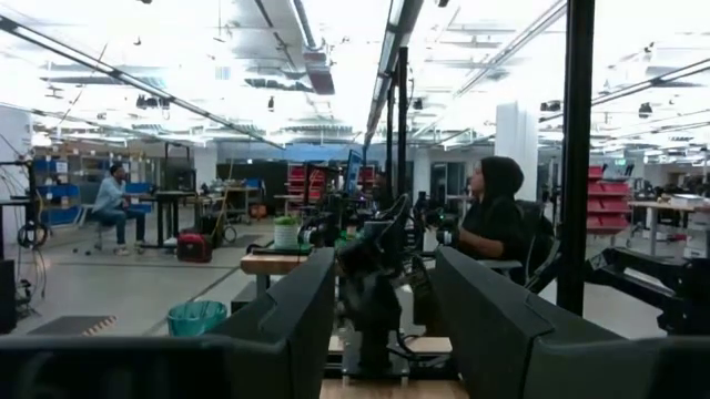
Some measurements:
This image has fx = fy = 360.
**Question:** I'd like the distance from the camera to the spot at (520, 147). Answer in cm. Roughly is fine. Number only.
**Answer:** 475

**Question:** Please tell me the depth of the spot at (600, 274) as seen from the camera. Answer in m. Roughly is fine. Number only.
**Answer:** 0.93

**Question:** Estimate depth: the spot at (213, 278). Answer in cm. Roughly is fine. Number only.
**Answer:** 442

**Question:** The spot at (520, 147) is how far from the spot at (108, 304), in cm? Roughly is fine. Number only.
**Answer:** 511

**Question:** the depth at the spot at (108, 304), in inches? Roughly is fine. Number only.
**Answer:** 139

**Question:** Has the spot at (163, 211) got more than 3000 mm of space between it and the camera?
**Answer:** Yes

